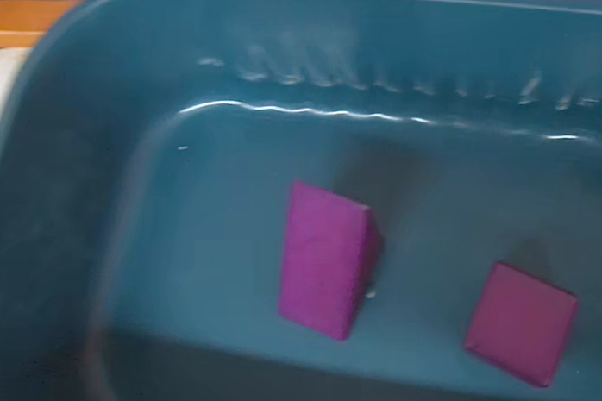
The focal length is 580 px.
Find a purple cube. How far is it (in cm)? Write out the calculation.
Position in the image: (519, 323)
Edge pixels: (476, 307), (566, 343)
Apparent size = √((566 - 476)² + (343 - 307)²) = 97 px
Actual size ≈ 3.0 cm
Depth = focal length · actual size / apparent size = 580 · 3.0 / 97 = 17.9 cm
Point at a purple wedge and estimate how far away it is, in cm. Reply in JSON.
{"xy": [326, 263], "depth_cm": 20.3}
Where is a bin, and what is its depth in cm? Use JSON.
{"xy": [34, 252], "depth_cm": 20.4}
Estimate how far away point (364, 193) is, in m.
0.23
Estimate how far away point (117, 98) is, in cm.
22.8
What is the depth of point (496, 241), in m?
0.22
